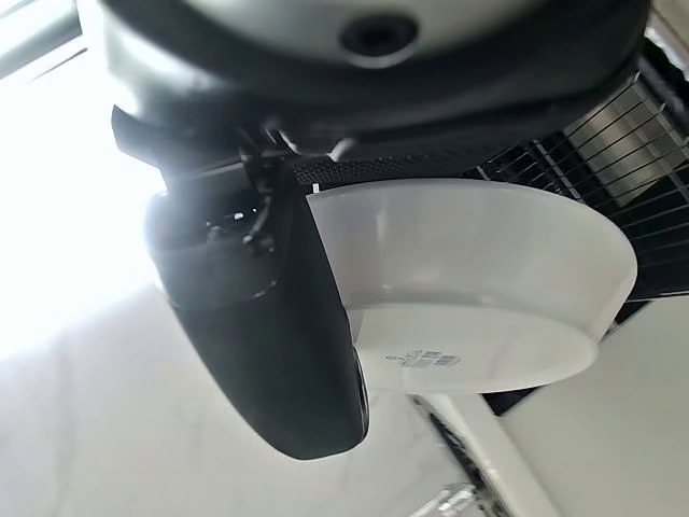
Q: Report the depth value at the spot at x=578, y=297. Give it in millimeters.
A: 122
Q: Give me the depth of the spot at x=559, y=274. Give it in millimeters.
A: 117
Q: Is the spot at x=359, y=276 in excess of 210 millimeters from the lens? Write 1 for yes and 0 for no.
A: 0
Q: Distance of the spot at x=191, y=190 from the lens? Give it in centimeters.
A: 5.7
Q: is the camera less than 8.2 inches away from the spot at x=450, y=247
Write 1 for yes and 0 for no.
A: 1
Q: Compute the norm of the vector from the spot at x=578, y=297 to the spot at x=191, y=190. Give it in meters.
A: 0.135
